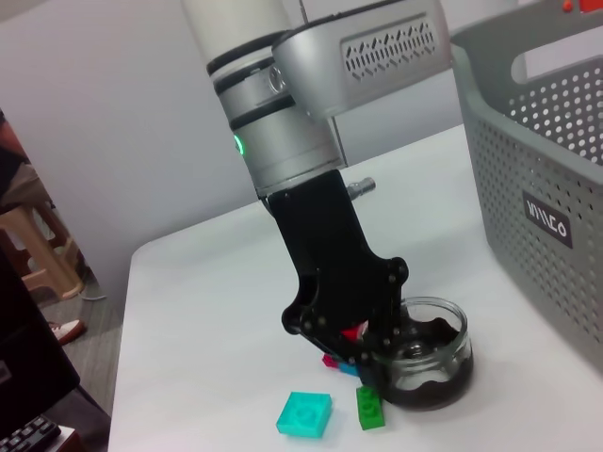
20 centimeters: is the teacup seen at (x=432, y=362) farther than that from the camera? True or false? True.
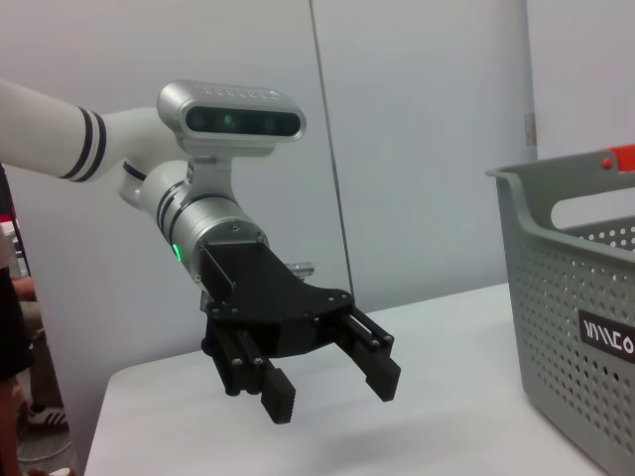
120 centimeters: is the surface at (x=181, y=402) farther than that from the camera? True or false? False.
